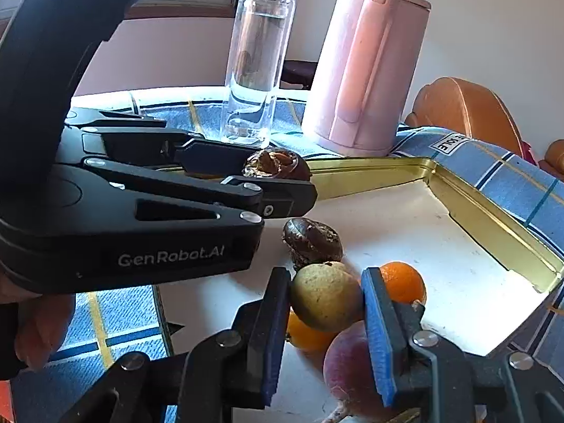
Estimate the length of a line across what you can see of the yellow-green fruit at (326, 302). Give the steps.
Physical size: about 2.4 cm
Opposite edges: (326, 263), (326, 331)
Size in pixels = 331 - 263 = 68 px
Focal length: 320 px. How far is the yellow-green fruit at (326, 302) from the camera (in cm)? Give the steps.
Distance = focal length * physical size / size in pixels = 320 * 2.4 / 68 = 11.3 cm
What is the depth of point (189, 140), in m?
0.156
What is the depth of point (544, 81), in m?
1.984
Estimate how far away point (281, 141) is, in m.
0.415
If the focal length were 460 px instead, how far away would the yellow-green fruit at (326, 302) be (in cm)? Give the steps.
Distance = focal length * physical size / size in pixels = 460 * 2.4 / 68 = 16.2 cm
